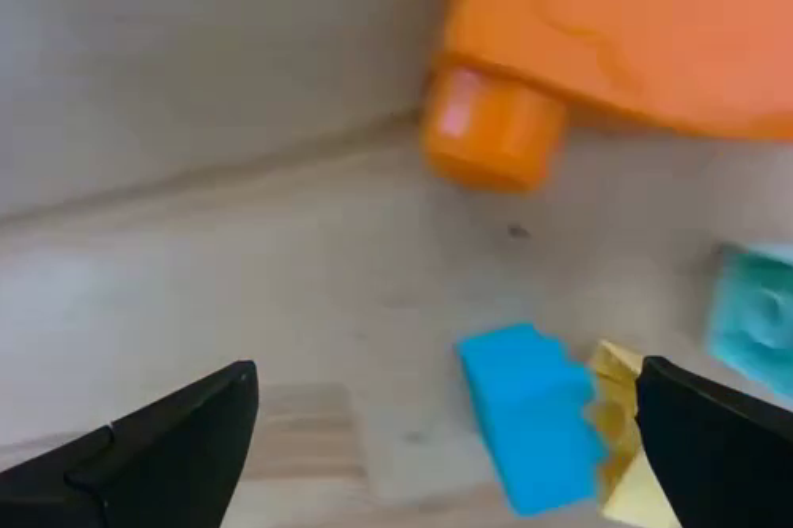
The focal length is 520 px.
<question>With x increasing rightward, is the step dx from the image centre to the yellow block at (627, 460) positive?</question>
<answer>yes</answer>
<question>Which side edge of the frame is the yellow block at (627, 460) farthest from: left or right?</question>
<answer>left</answer>
